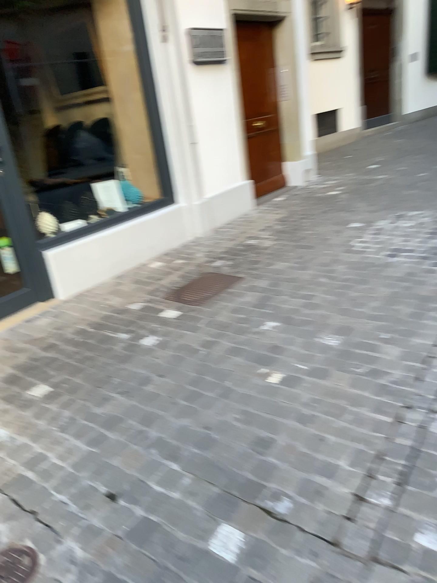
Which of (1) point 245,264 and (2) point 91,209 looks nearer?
(1) point 245,264

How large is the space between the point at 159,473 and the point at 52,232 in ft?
7.59

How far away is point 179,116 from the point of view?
167 inches

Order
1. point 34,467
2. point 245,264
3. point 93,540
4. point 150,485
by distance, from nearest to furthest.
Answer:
1. point 93,540
2. point 150,485
3. point 34,467
4. point 245,264

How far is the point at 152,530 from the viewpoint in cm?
157

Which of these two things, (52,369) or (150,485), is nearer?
(150,485)

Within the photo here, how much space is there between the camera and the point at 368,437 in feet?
6.04

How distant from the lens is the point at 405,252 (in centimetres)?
354

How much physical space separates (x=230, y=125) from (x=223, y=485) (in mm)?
3854

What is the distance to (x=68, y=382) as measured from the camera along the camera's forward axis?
247 centimetres

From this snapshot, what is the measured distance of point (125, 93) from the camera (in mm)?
4363

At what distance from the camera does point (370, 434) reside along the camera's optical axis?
1852 millimetres

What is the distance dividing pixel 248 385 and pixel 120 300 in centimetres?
143

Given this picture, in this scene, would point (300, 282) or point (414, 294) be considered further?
point (300, 282)

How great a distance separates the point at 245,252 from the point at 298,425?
222 cm

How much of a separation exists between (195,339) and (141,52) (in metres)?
2.65

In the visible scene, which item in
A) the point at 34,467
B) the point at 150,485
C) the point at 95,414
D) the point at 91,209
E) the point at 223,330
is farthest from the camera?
the point at 91,209

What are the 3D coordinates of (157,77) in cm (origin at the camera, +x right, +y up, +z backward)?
(-51, 174, -406)

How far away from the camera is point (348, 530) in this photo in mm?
1483

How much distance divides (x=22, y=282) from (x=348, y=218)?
2870 mm

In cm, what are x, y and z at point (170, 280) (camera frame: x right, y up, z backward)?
(-35, 4, -365)

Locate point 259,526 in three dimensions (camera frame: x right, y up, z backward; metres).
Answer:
(0.13, -0.77, -1.54)

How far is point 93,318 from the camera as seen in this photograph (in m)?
3.16
